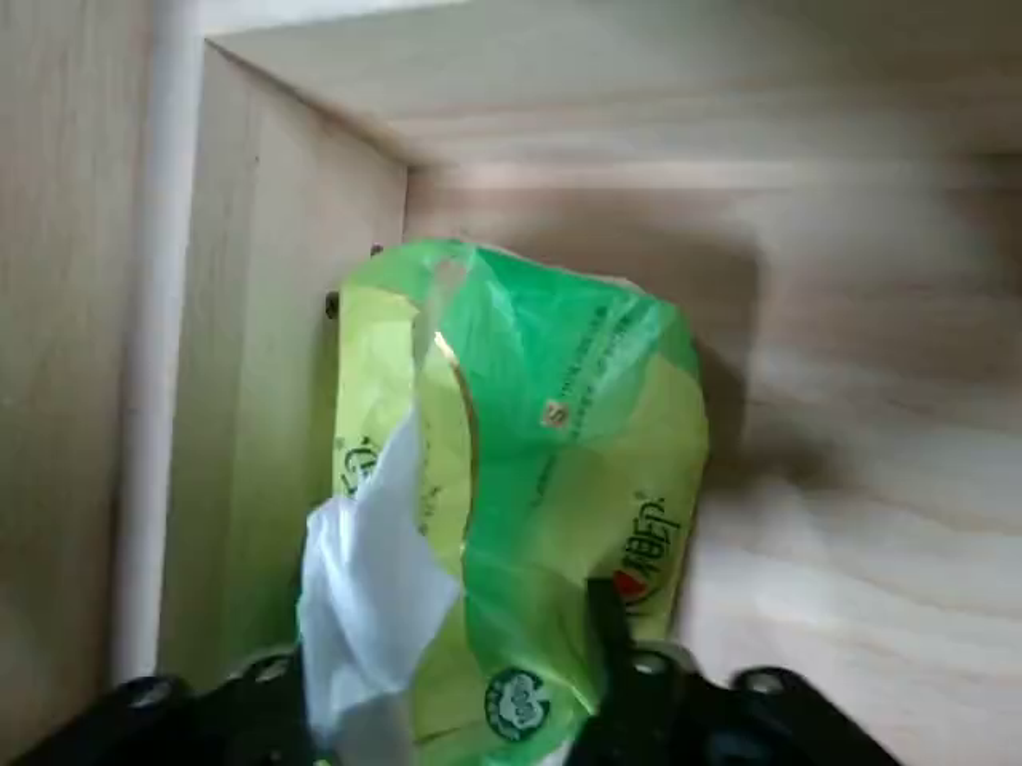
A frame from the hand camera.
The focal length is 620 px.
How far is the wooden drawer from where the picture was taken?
16.4 cm
